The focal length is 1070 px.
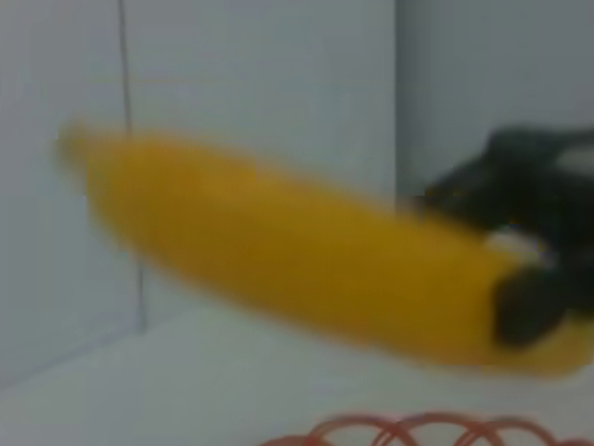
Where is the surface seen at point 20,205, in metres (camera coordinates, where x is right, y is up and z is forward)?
(-0.150, 0.010, 0.573)

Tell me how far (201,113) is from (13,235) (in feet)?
0.597

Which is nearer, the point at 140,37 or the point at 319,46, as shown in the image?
the point at 140,37

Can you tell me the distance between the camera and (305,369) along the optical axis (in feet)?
1.975

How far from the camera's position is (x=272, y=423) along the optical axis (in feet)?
1.721

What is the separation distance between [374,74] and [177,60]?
10.70 inches

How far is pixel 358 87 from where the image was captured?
892 mm

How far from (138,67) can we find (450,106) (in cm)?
38.4

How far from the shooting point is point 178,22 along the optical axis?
0.677 meters

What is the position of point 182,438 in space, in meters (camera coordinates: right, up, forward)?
(-0.055, -0.104, 0.510)

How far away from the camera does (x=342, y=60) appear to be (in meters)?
0.864

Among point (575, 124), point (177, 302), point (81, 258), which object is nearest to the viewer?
point (81, 258)

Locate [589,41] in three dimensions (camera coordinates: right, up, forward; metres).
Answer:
(0.229, 0.143, 0.896)

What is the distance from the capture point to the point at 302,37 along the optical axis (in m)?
0.808

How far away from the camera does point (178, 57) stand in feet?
2.231

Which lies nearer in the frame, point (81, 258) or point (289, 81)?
point (81, 258)

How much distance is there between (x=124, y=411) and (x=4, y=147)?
6.04 inches

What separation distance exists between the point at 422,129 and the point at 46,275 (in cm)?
46.4

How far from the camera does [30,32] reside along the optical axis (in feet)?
1.867

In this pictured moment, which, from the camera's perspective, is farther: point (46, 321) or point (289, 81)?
point (289, 81)

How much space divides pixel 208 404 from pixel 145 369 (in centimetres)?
7.2

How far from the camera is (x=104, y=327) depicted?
646mm

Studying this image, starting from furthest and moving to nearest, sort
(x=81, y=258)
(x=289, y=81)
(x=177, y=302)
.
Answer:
(x=289, y=81) > (x=177, y=302) > (x=81, y=258)
